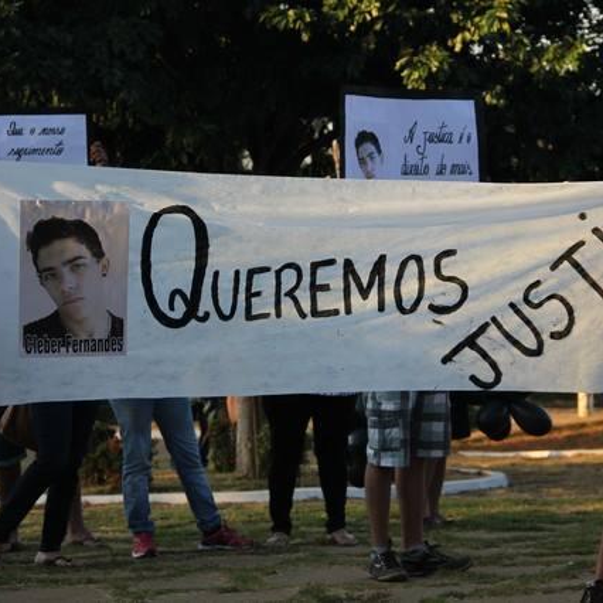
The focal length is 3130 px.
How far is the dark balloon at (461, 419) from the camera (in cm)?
1895.2
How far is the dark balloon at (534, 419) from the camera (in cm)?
1665.8
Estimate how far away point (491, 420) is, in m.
17.04
